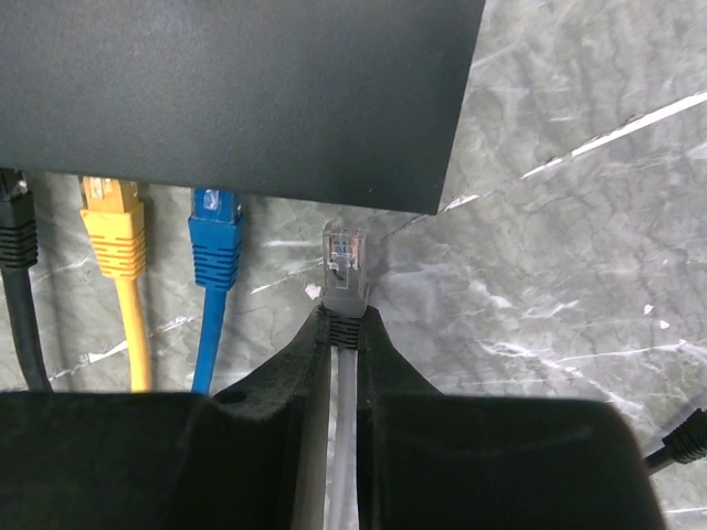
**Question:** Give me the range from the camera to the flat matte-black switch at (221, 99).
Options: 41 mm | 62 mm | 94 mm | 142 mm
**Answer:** 94 mm

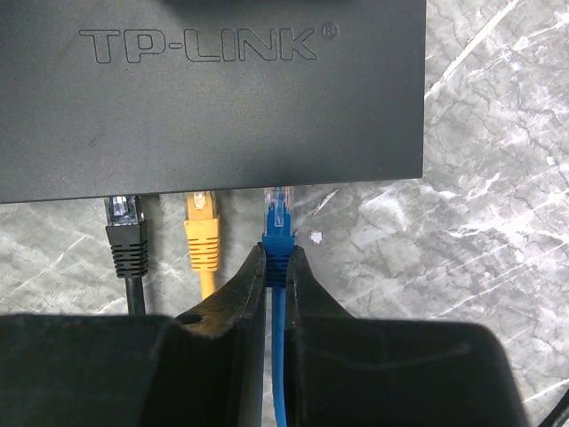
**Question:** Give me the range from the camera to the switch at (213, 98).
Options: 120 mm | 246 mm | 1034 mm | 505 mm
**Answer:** 120 mm

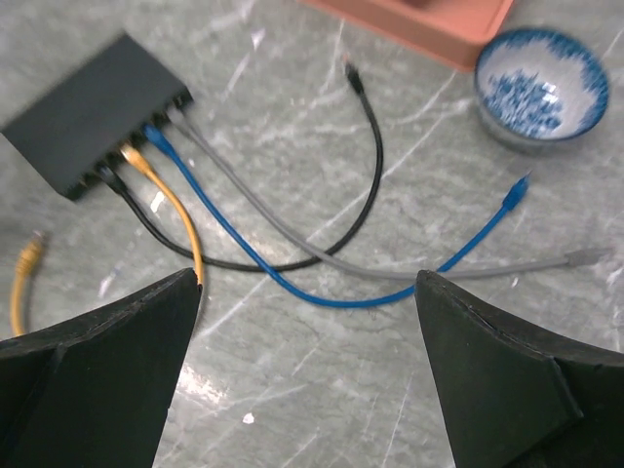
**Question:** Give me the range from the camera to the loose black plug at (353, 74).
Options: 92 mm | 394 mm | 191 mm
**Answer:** 394 mm

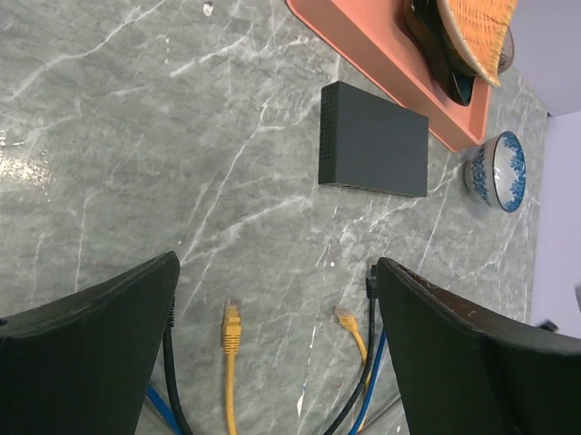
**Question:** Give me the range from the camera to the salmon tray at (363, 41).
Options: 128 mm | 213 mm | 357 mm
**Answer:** 357 mm

